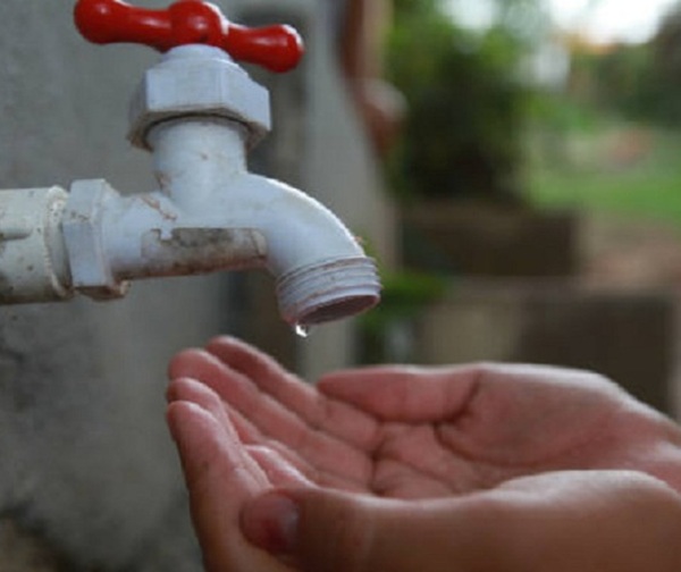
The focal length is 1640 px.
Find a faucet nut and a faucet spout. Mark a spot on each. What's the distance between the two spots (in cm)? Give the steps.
Faucet nut: pixel (198, 93), depth ≈ 40.6 cm
Faucet spout: pixel (270, 212), depth ≈ 41.3 cm
Gap in the image plane ≈ 3.4 cm
Depth gap = 41.3 − 40.6 = 0.7 cm
Distance = √(gap in the image plane² + depth gap²) = √(3.4² + 0.7²) = 3.5 cm
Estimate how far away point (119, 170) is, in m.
0.56
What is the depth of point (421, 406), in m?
0.55
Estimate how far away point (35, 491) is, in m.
0.47
